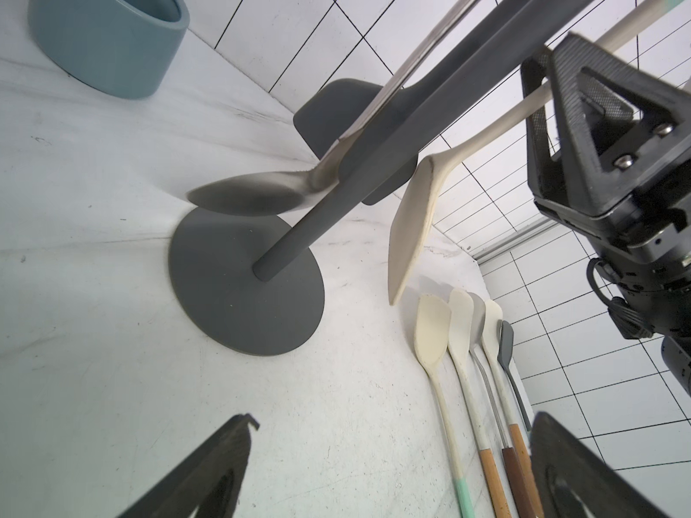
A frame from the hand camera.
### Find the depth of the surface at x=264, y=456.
Maybe 0.203 m.

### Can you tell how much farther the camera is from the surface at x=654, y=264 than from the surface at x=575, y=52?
Just about 0.028 m.

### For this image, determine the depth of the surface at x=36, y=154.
The camera is 0.193 m from the surface at x=36, y=154.

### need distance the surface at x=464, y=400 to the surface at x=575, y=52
Roughly 0.428 m.

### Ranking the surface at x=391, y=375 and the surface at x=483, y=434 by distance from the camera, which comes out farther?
That would be the surface at x=483, y=434.

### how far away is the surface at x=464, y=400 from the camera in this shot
Approximately 0.426 m.

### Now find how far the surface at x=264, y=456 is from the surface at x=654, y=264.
Close to 0.270 m.

